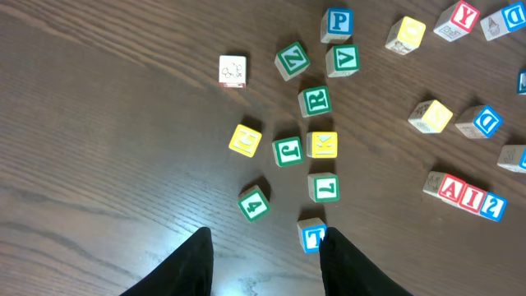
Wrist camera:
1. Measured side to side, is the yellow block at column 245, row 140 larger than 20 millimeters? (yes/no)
yes
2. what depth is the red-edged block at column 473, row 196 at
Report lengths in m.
The camera is 0.327 meters from the red-edged block at column 473, row 196.
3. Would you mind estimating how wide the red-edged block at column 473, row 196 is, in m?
It's about 0.029 meters across.
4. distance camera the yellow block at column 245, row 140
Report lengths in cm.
The yellow block at column 245, row 140 sits about 30.7 centimeters away.
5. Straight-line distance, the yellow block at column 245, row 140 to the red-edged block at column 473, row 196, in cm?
~29.0 centimeters
